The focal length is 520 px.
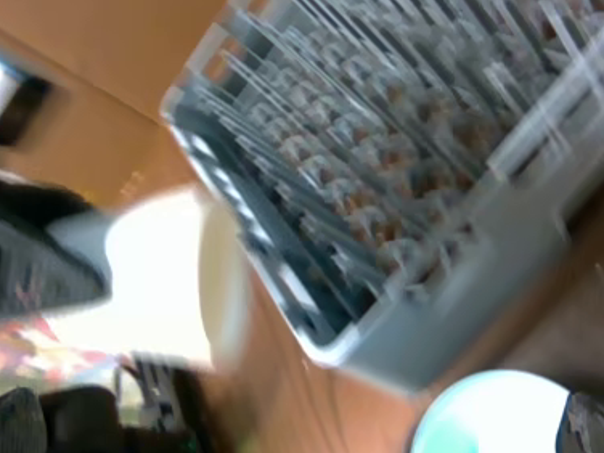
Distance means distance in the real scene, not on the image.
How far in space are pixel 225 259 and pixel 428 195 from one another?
25.5 centimetres

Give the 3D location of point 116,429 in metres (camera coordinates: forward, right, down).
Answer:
(0.451, -0.164, 0.180)

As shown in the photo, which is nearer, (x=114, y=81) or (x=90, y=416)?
(x=90, y=416)

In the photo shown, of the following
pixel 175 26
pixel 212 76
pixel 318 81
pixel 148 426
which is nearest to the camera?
pixel 148 426

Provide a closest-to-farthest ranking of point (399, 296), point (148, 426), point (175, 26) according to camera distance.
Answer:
point (399, 296) → point (148, 426) → point (175, 26)

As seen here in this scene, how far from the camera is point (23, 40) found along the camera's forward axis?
2.475 ft

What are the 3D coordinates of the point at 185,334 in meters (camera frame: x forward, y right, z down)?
(0.215, -0.048, 0.045)

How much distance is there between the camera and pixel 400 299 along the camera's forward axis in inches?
12.68

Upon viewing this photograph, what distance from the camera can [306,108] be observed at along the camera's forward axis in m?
0.60

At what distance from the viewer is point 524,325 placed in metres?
0.35

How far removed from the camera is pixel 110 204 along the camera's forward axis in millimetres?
942

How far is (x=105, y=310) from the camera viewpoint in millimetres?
218

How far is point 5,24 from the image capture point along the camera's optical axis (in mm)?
735

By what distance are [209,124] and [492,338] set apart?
47.3cm

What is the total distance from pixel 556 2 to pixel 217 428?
1.618 feet

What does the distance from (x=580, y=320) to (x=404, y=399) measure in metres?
0.14

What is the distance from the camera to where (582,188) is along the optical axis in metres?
0.34

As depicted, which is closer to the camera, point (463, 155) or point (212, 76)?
point (463, 155)

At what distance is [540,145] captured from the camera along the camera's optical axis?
1.004ft

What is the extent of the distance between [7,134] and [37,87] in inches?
1.10

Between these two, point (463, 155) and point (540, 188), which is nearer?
point (540, 188)

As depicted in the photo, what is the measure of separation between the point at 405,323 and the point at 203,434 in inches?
11.70

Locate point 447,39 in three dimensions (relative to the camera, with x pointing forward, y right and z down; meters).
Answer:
(0.493, 0.135, -0.174)
